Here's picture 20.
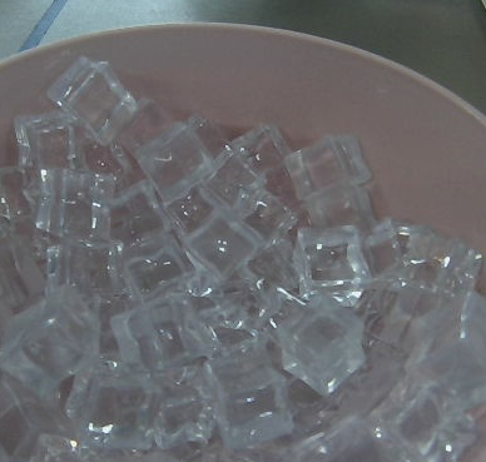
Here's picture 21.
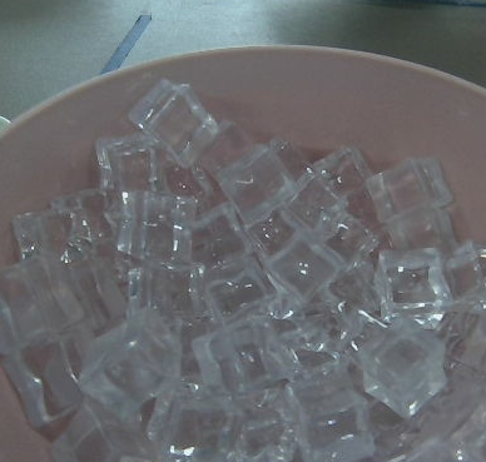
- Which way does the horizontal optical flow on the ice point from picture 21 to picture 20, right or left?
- left
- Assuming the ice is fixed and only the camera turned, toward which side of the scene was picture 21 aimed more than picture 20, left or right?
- left
